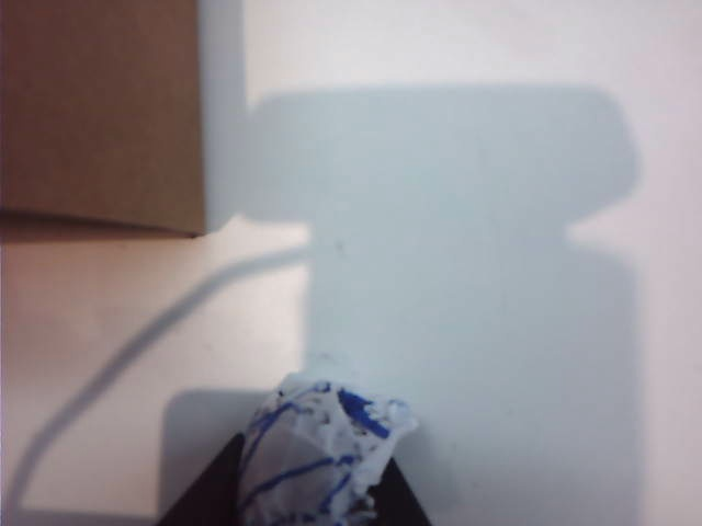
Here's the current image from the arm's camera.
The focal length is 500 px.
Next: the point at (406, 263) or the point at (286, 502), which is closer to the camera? Looking at the point at (406, 263) and the point at (286, 502), what sits nearer the lens is the point at (286, 502).
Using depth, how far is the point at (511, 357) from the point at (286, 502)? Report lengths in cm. The estimated distance from the point at (286, 502) to the point at (511, 357) is 5.4cm.
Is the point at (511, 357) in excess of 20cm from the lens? nope
